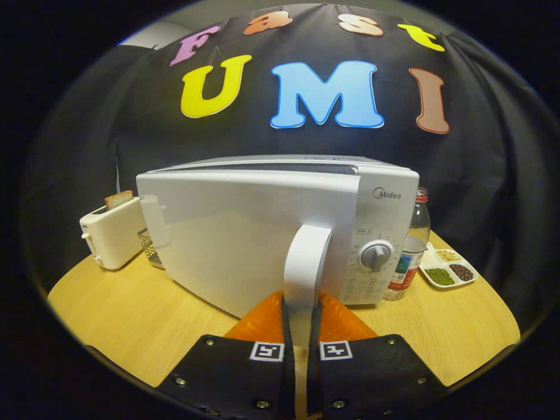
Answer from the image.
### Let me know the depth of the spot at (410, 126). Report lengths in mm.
Roughly 411 millimeters.

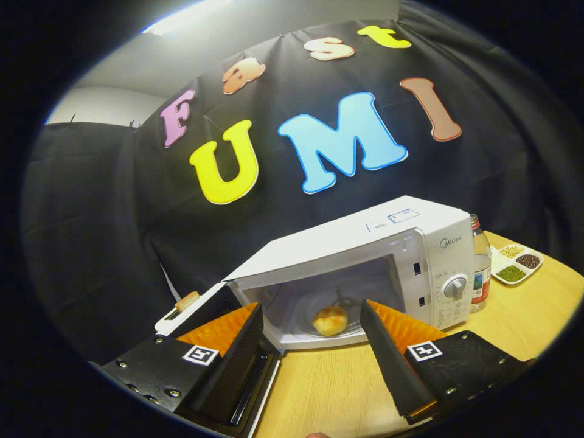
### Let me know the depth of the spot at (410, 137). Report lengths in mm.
Roughly 469 millimeters.

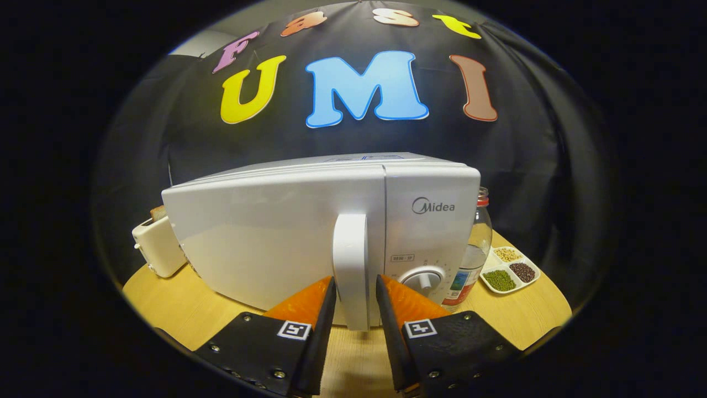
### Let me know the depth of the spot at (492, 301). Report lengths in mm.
Roughly 197 millimeters.

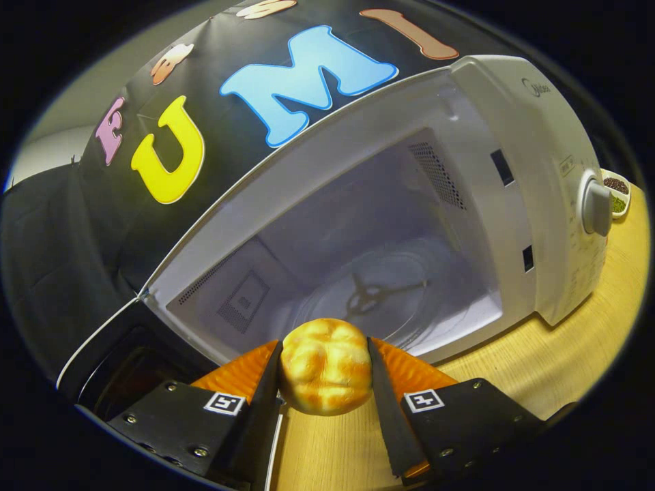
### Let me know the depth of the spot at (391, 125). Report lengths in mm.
Roughly 92 millimeters.

